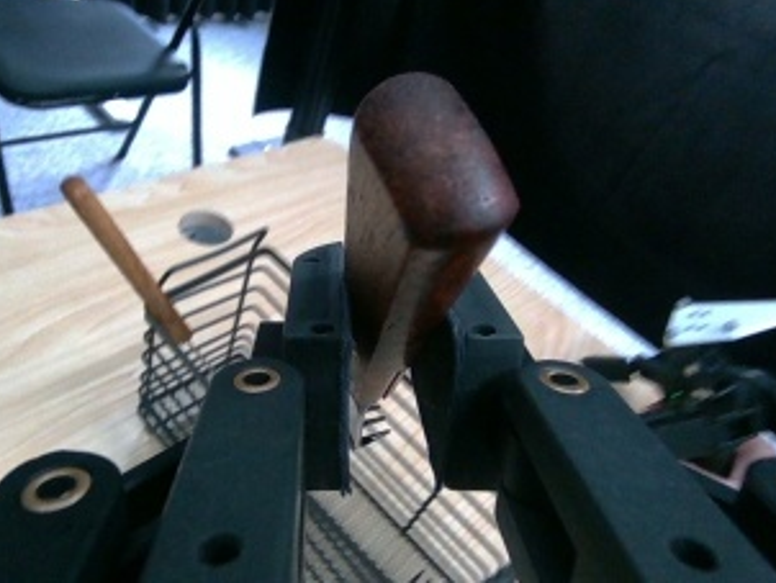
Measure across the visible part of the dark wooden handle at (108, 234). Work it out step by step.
Physical span ≈ 9.2 cm
Endpoints: (67, 178), (185, 340)
Apparent span = √((185 - 67)² + (340 - 178)²) = 200 px
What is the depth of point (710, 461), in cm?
38.2
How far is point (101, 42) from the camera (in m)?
1.096
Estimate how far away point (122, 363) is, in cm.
38.6
